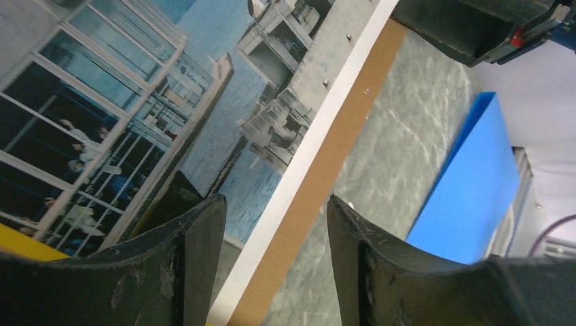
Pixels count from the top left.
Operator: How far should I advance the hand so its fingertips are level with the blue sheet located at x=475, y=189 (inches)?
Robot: Around 4.7 inches
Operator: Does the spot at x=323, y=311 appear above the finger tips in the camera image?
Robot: No
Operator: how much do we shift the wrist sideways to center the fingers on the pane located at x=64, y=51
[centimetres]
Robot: 8.1 centimetres left
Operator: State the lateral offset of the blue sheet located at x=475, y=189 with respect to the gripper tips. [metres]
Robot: 0.230 metres right
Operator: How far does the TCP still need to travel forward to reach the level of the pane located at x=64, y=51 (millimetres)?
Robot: Around 24 millimetres
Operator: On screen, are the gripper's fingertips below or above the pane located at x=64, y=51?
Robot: Below
